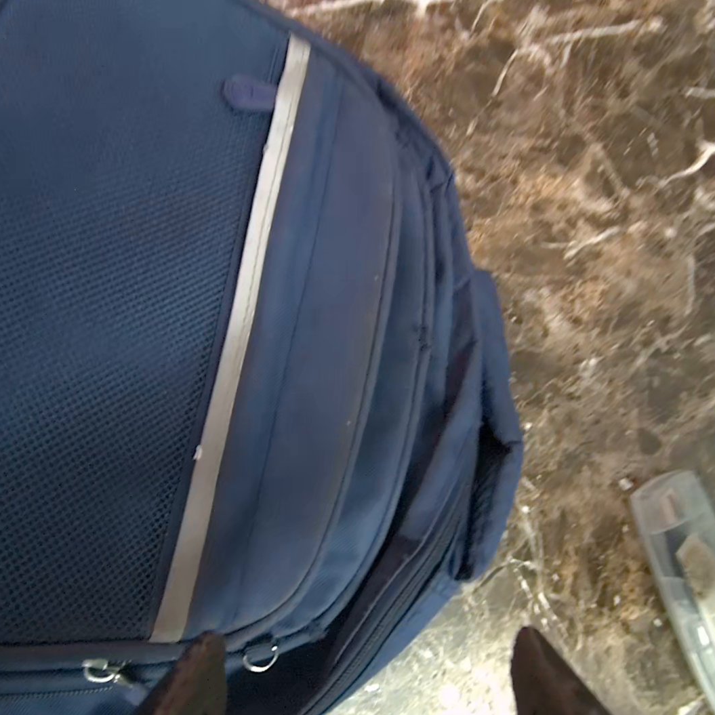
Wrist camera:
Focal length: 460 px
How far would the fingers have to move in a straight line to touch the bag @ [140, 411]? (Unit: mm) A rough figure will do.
About 109 mm
